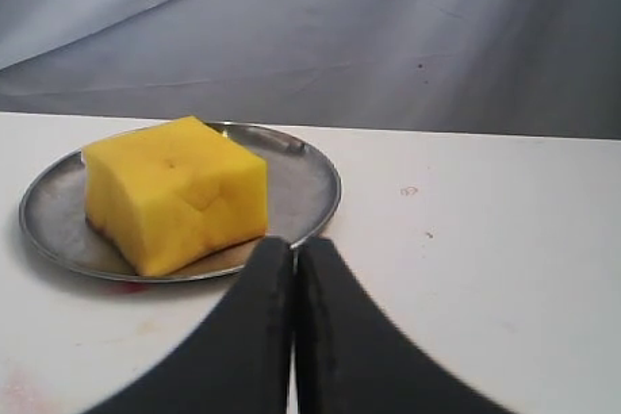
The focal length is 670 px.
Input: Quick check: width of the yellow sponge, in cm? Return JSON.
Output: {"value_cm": 14.5}
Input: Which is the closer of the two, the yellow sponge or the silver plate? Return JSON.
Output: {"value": "yellow sponge"}
